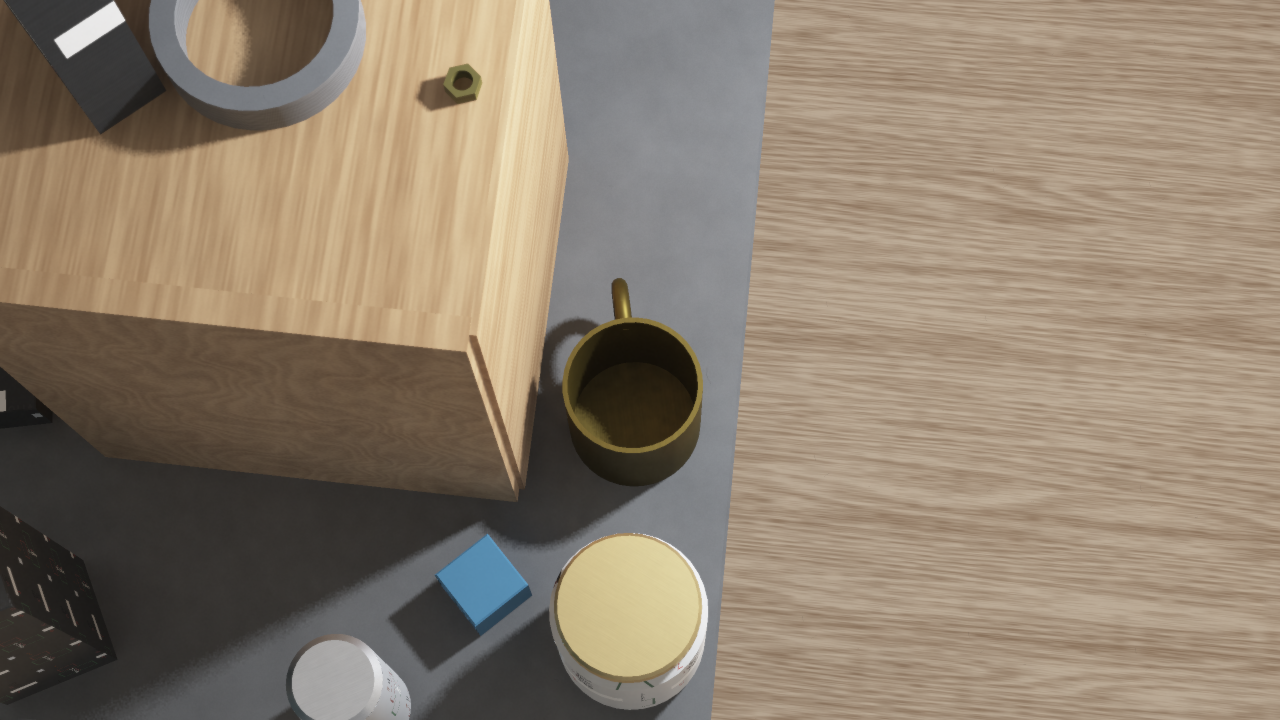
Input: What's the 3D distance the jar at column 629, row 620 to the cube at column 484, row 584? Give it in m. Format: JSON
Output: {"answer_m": 0.124}
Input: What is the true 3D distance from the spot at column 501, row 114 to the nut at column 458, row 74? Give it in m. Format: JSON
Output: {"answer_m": 0.028}
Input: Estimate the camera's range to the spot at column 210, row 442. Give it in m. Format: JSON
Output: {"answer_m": 1.185}
